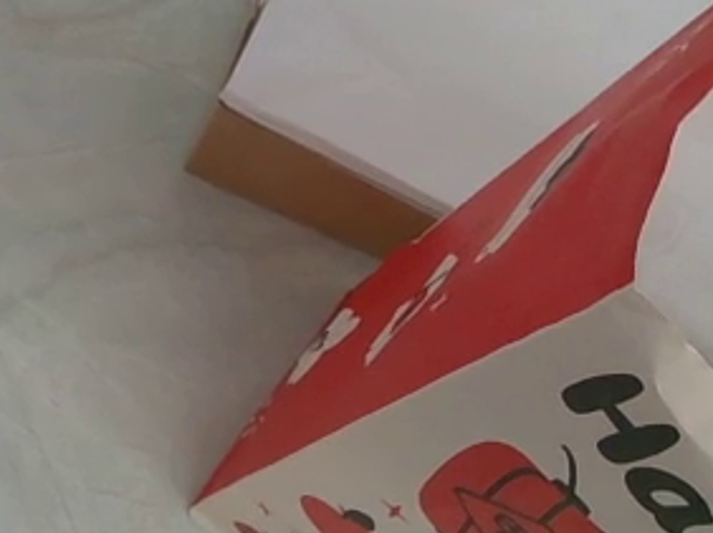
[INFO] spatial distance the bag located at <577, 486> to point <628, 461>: 17 millimetres.
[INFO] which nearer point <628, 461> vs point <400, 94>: Point <628, 461>.
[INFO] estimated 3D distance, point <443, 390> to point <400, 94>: 217 millimetres.
